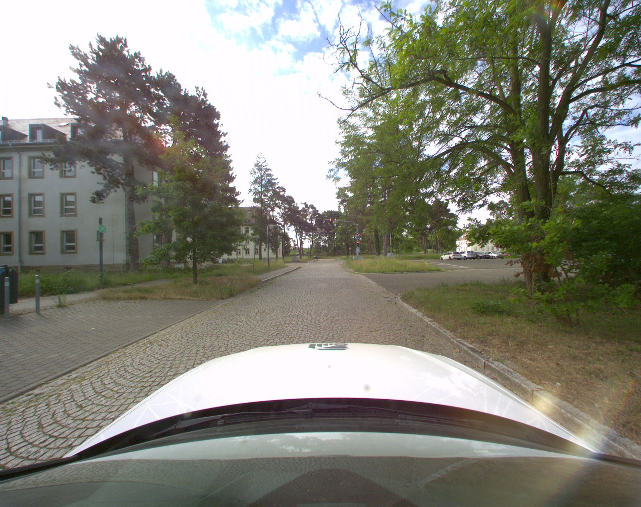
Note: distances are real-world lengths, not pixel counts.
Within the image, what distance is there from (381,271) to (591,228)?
13078mm

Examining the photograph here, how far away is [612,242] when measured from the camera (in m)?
5.89

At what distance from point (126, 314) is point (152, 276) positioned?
10265mm

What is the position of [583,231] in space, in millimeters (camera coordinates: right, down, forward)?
(6425, -495, 5968)

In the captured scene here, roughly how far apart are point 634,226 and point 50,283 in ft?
62.4

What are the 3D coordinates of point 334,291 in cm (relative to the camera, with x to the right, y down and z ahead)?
(42, 160, 1004)

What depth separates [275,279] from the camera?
52.1ft

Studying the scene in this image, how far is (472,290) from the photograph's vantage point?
26.1ft

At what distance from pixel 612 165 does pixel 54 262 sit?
121 ft

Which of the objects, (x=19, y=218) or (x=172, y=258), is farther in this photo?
(x=19, y=218)

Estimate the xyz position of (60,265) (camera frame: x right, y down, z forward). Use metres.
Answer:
(-24.43, 1.25, 22.17)

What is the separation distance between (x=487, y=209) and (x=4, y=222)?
37.6 metres

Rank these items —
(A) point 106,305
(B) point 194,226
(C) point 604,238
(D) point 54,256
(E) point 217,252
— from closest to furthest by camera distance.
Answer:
(C) point 604,238
(A) point 106,305
(B) point 194,226
(E) point 217,252
(D) point 54,256

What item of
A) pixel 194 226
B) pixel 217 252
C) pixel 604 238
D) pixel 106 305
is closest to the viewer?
pixel 604 238

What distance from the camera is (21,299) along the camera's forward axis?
7.08 meters

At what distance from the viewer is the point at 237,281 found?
37.5 feet

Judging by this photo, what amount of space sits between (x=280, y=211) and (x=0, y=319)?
5617 centimetres

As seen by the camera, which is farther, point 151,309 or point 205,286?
point 205,286

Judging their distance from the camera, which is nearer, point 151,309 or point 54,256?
point 151,309

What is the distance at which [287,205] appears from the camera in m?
55.5

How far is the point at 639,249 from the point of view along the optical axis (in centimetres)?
534

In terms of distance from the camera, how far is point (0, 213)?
2235 centimetres

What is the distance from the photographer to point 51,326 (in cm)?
587
